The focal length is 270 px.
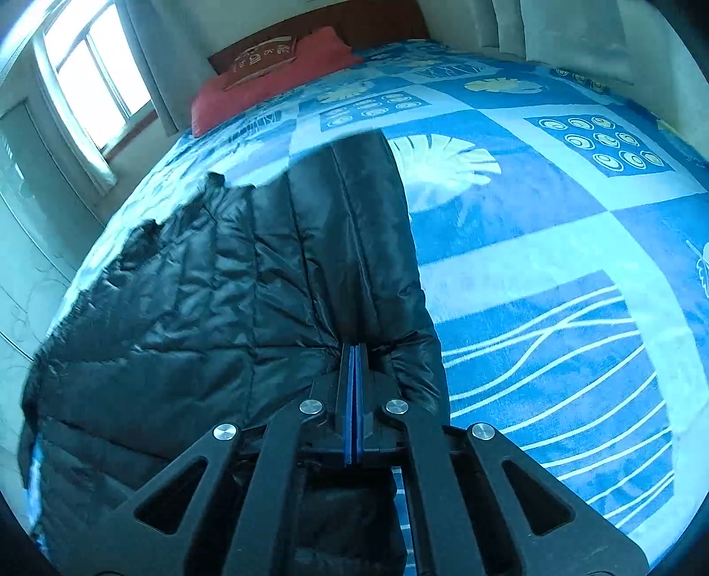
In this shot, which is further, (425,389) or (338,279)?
(338,279)

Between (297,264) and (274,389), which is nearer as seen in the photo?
(274,389)

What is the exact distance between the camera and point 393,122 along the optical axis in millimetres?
295

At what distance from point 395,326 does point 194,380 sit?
4.32 inches

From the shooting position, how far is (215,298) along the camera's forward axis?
0.160m

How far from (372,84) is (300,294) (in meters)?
0.561

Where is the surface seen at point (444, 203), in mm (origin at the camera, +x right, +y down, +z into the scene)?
(63, -59, 179)

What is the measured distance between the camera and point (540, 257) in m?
0.129

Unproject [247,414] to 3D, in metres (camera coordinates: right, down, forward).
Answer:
(-0.050, 0.059, 0.110)

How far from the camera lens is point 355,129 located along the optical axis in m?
0.308

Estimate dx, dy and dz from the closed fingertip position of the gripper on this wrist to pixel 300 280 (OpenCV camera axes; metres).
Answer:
(-0.031, -0.040, 0.018)

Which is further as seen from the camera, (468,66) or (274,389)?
(468,66)

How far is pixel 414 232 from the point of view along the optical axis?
172 mm

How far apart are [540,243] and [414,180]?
112 millimetres

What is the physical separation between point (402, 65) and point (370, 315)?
0.821 m

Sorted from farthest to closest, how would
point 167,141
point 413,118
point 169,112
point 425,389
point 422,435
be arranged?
point 167,141
point 169,112
point 413,118
point 425,389
point 422,435

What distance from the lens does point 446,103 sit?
0.301 m

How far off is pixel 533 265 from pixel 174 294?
0.239 m

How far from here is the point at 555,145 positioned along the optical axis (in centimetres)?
18.4

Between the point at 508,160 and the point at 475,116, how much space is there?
11.5 centimetres

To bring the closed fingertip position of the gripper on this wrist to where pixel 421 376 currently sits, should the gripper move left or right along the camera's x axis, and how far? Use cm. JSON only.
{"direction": "right", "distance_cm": 2.5}

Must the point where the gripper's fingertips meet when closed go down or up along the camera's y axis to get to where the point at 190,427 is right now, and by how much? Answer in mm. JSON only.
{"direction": "down", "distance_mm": 35}

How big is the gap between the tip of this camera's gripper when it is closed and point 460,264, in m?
0.078

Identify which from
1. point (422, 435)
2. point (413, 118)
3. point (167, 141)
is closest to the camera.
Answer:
point (422, 435)

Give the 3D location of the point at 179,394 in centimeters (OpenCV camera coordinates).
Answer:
(-9.6, 5.9, 11.9)

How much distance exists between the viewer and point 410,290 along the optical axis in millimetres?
120

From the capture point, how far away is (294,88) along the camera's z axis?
797 mm
